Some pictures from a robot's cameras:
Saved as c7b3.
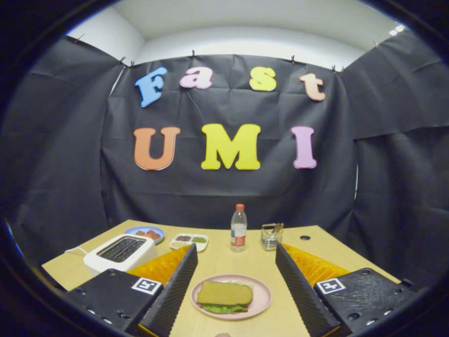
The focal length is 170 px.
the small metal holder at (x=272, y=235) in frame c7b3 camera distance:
59.9cm
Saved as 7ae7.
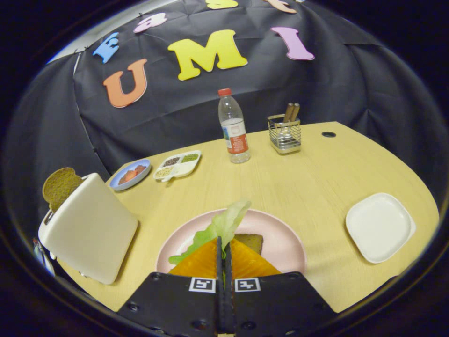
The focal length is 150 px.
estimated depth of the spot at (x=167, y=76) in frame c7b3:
100.7cm
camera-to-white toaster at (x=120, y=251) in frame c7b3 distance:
26.8cm
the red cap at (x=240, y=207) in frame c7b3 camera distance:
59.3cm
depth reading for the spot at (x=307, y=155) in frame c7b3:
94.7cm
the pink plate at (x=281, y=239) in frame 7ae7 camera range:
17.6cm
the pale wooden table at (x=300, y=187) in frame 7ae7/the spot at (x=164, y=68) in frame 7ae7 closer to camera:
The pale wooden table at (x=300, y=187) in frame 7ae7
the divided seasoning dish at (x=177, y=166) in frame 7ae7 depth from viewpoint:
47.4cm
